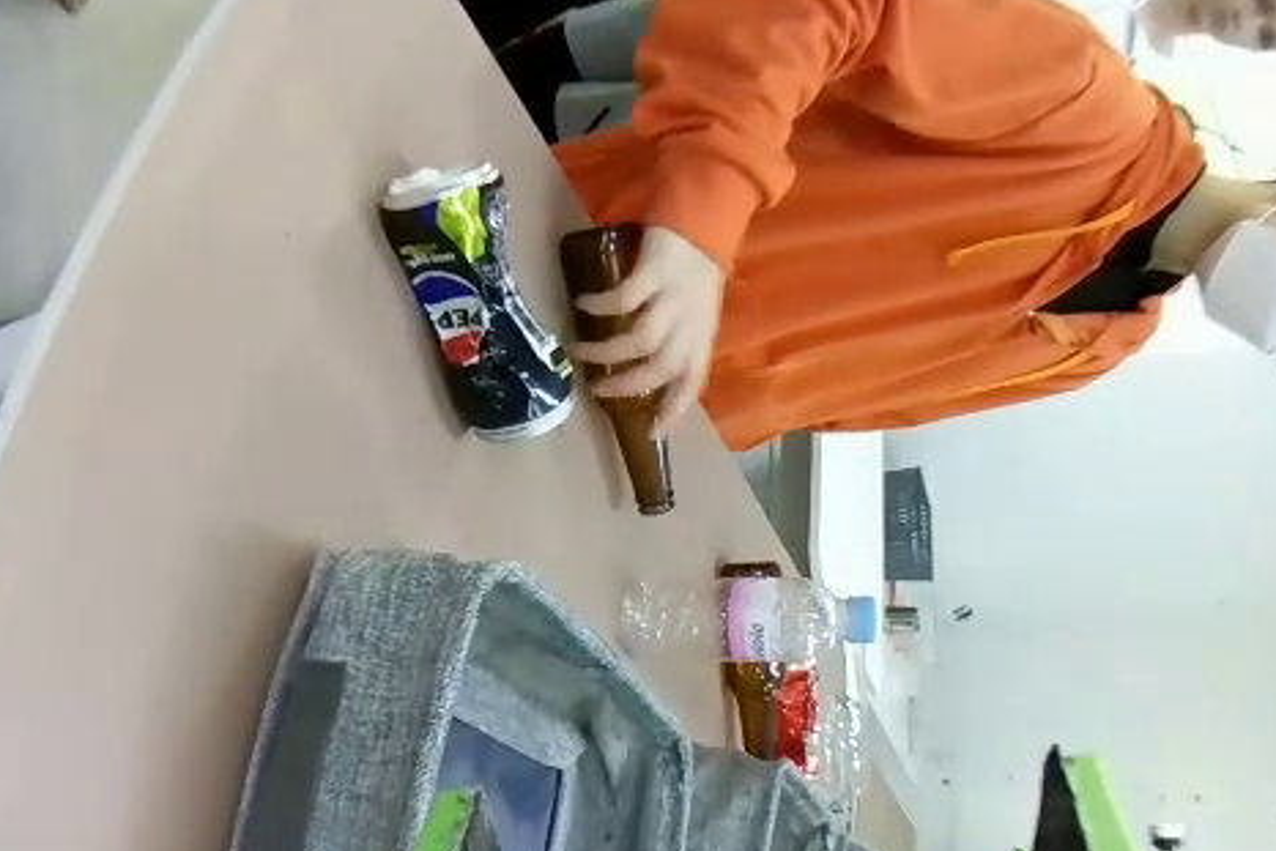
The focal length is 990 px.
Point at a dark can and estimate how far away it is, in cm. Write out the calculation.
Position in the image: (507, 365)
Edges: (429, 169), (529, 436)
Size in pixels = sqrt((529 - 429)^2 + (436 - 169)^2) = 285 px
True size: about 13.6 cm
Depth = focal length * true size / size in pixels = 990 * 13.6 / 285 = 47.2 cm
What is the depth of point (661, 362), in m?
0.627
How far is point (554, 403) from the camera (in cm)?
48.0
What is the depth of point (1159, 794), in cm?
321.4
